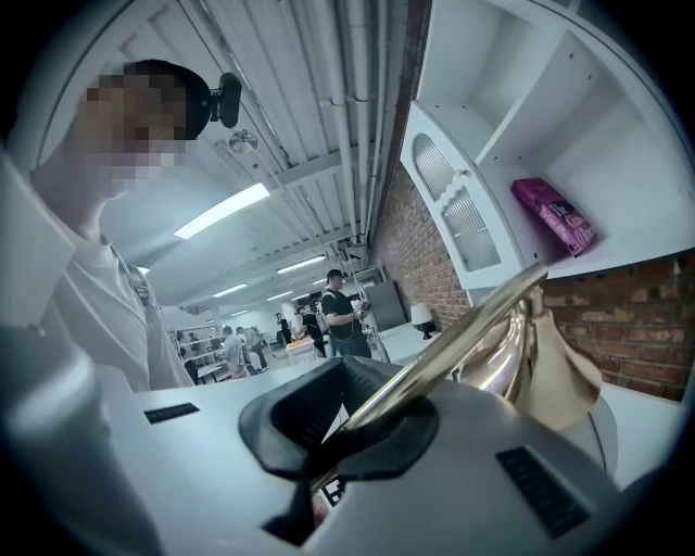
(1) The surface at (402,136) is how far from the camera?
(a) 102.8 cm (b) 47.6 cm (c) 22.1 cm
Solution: a
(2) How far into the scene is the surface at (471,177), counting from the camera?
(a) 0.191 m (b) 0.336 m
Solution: b
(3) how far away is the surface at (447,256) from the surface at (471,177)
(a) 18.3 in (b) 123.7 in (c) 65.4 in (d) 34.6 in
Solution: d
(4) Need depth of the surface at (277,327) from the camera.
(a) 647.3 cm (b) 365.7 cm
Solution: b
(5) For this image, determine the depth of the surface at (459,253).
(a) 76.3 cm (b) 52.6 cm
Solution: b
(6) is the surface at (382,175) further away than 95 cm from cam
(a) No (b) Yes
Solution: b
